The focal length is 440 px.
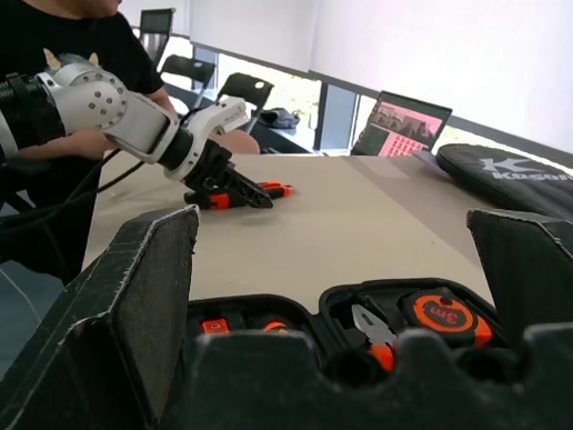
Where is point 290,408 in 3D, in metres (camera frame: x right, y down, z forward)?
(0.000, 0.019, 0.043)

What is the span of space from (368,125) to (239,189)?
0.806 metres

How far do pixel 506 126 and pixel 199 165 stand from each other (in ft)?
2.658

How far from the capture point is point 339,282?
15.86 inches

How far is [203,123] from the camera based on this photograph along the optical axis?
1.575ft

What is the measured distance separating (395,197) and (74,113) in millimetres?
421

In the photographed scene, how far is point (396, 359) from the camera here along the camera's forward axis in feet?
0.159

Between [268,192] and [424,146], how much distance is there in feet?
1.994

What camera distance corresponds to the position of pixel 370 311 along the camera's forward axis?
340 mm

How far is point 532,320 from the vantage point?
77 millimetres

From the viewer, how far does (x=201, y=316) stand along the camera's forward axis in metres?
0.310

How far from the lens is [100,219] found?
1.516 feet

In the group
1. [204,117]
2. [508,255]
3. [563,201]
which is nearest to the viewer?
[508,255]

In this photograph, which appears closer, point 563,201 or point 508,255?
point 508,255

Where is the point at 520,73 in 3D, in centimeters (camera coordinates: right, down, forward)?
(53.1, -32.1, 95.8)

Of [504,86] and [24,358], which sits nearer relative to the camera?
[24,358]

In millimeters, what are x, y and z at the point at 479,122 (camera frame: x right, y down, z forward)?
(479, -230, 1059)

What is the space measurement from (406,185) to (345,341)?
1.422 feet

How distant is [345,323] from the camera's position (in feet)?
1.062

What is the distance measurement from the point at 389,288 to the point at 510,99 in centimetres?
83.0

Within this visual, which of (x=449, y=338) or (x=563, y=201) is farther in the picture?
(x=563, y=201)

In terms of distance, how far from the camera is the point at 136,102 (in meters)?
0.432

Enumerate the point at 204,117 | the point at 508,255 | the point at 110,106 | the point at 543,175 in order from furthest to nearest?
the point at 543,175
the point at 204,117
the point at 110,106
the point at 508,255
